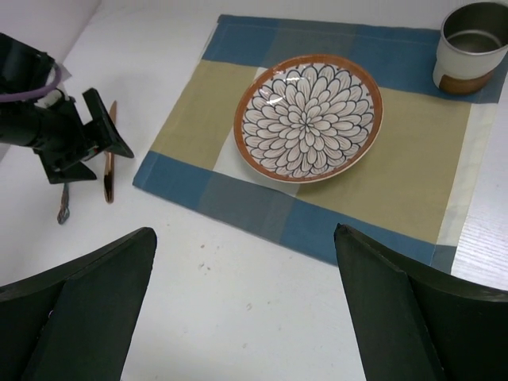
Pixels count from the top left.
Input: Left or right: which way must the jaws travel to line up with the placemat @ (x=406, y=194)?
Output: right
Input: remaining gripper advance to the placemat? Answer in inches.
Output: 6.5
